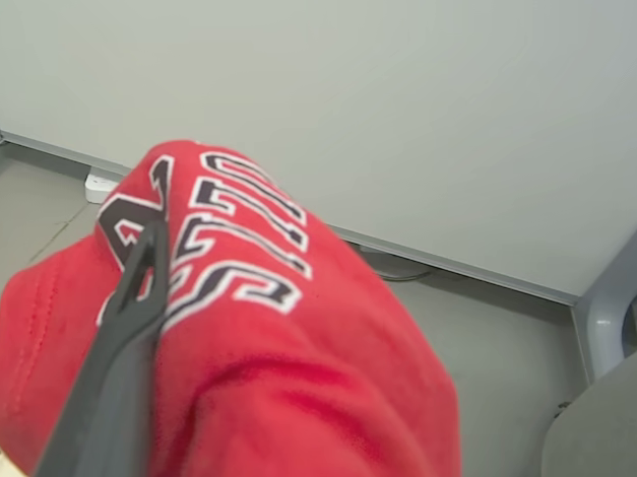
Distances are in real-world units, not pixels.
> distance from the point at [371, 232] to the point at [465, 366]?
~21.0 centimeters
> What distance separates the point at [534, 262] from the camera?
~71.5 centimeters
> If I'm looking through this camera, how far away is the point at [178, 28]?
~58.1 centimeters
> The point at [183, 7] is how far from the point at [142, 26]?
~6.6 centimeters
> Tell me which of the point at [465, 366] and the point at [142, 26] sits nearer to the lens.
The point at [142, 26]
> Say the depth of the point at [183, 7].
~56.2 centimeters
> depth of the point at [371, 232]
~73.8 centimeters
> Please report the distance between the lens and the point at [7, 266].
~65.6 centimeters
